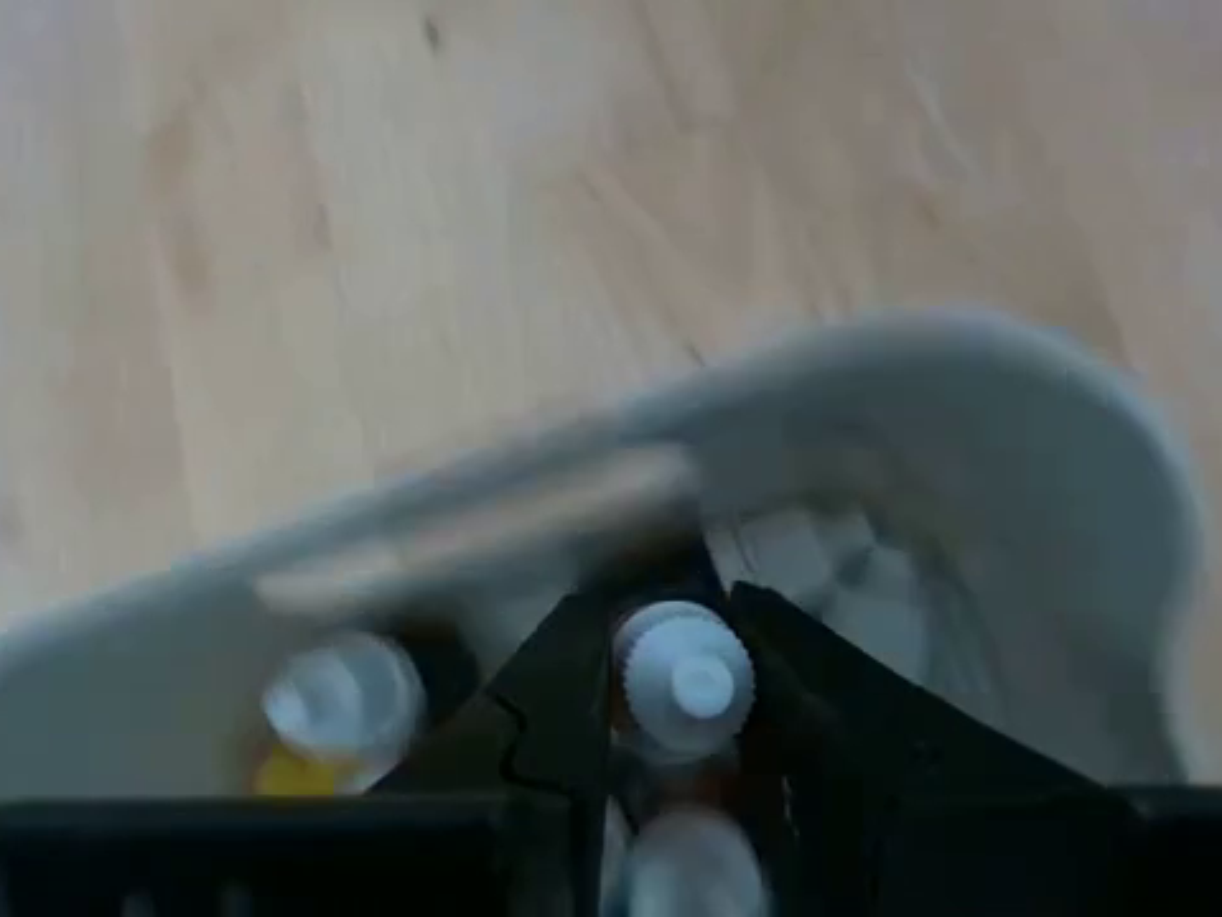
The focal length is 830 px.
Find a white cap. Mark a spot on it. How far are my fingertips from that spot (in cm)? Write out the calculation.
Where the fingertips would meet: at (660, 612), depth ≈ 11.0 cm
White cap: at (688, 666), depth ≈ 8.3 cm
Forward = object depth − fingertip depth = 8.3 − 11.0 = -2.7 cm
Right of the fingertips ≈ 0.0 cm
Down from the fingertips ≈ 0.1 cm
Straight-line distance = √(forward² + right² + down²) = √((-2.7)² + 0.0² + 0.1²) = 2.7 cm
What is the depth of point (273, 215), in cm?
18.2
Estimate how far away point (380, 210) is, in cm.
17.5
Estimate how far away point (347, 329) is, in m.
0.17
